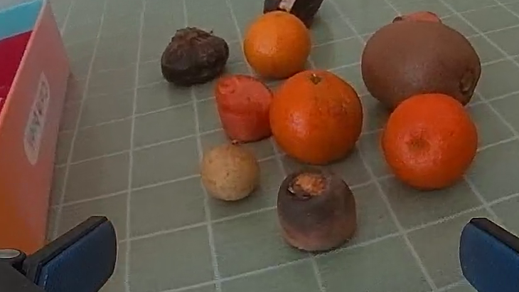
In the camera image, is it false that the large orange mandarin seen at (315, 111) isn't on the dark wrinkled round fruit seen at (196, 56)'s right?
yes
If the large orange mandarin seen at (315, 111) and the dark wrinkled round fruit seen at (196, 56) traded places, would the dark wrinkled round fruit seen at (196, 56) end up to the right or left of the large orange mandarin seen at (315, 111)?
right
